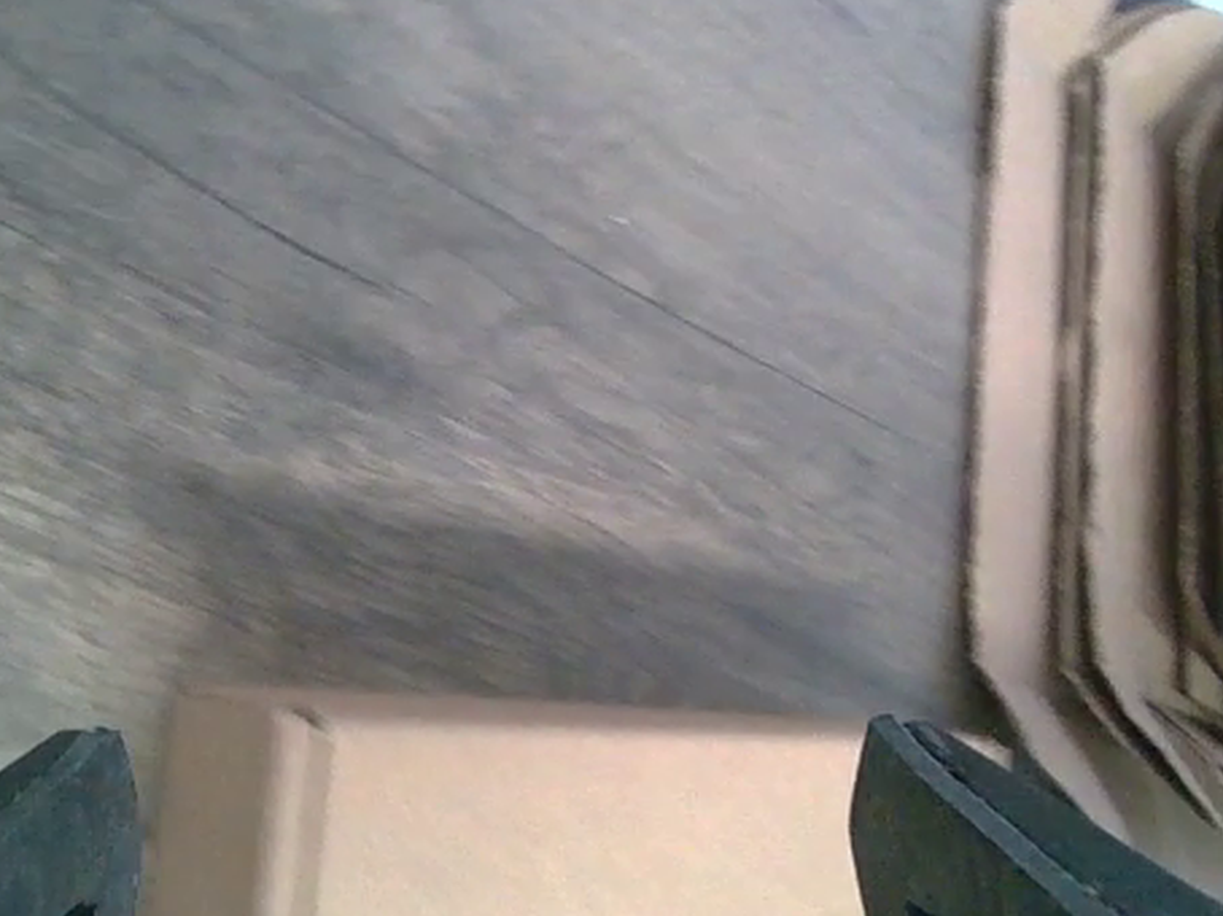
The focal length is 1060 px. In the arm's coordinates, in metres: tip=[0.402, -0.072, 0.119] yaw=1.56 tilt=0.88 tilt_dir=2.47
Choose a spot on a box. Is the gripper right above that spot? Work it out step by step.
Box: pixel (381, 866)
Where the gripper would land: (120, 718)
Gap right in the picture ~ 0.022 m
Gap up in the picture ~ -0.019 m
Picture right, in the arm's axes = (cos(yaw), sin(yaw)) = (cos(1.56), sin(1.56)) = (0.011, 1.000)
Picture up, in the arm's axes = (-sin(yaw), cos(yaw)) = (-1.000, 0.011)
Move = gap right * picture right + gap up * picture up = 0.022 * (0.011, 1.000) + (-0.019) * (-1.000, 0.011) = (0.019, 0.022) m
New position = tip + move = (0.402, -0.072) + (0.019, 0.022) = (0.421, -0.050) m
Distance to move = sqrt(0.019**2 + 0.022**2) = 0.029 m
Lined up (within 0.02 m)? 0.029 >= 0.02, so no
